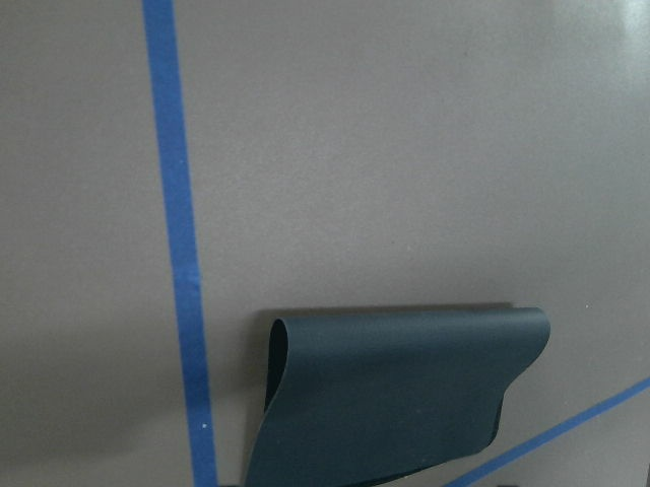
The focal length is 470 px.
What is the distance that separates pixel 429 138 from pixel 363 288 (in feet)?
0.273

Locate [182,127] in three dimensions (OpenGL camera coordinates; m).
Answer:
(-0.053, 0.043, -0.174)

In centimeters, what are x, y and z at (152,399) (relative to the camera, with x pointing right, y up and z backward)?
(-6.8, -6.3, -18.6)

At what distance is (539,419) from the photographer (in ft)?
1.116

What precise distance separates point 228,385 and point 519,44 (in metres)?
0.234

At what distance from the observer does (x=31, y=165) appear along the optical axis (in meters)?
0.150

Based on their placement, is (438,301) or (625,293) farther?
(625,293)

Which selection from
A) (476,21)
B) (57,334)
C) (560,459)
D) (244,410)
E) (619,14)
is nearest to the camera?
(57,334)

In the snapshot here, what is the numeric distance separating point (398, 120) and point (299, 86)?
5.5 cm

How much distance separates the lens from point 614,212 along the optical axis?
34.1 centimetres

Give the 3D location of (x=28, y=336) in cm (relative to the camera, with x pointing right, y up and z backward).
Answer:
(-10.1, -3.2, -15.9)

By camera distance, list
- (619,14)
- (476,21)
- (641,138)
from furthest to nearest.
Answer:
(641,138)
(619,14)
(476,21)

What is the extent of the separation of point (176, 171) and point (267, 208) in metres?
0.041

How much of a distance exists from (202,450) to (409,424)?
0.115 metres

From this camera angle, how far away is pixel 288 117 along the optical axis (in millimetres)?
196

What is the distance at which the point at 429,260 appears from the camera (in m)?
0.254

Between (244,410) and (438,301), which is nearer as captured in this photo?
(244,410)

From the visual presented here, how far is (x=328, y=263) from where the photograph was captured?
22.0 centimetres

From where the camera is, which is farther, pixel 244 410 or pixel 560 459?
pixel 560 459

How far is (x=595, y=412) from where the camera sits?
38.2cm

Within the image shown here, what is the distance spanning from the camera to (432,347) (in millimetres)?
236

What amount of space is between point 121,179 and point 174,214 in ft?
0.075

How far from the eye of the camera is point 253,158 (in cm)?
19.1
